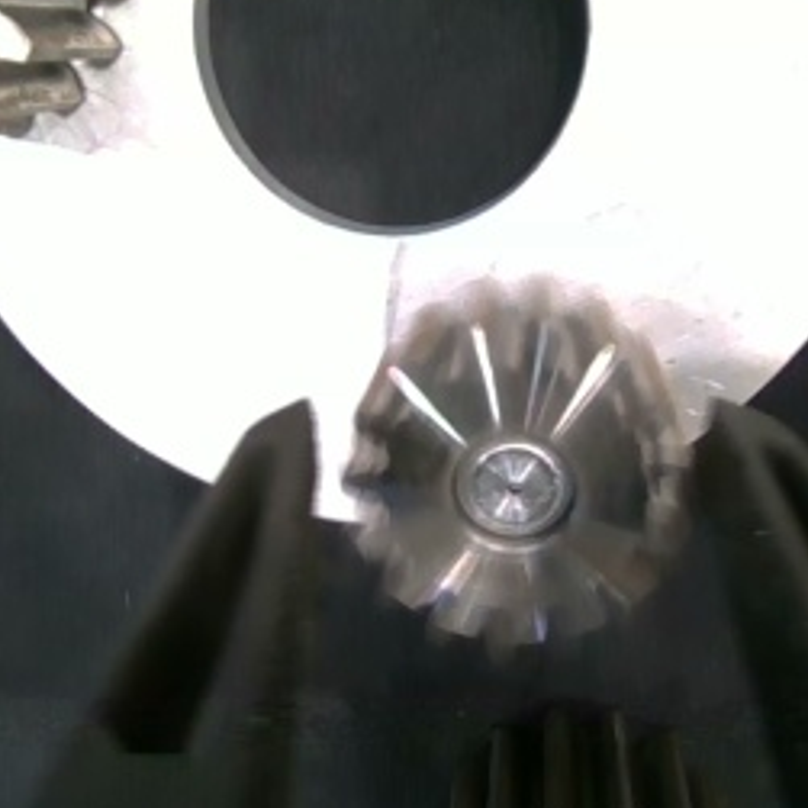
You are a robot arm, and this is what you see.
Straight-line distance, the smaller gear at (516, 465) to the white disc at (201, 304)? 5.7 centimeters.
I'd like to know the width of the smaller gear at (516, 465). 3.7 centimeters.
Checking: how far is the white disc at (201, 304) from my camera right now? 14.8 centimeters.
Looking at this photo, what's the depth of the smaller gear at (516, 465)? 11.6 centimeters.
